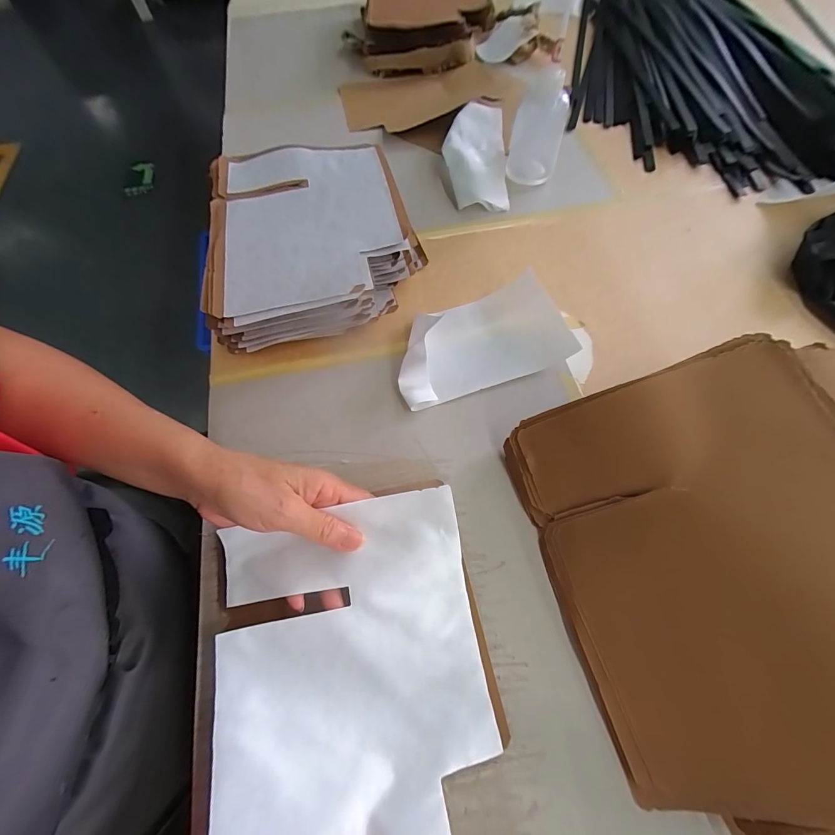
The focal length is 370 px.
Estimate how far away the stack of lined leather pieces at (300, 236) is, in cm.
41.6
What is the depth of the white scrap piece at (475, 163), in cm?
51.3
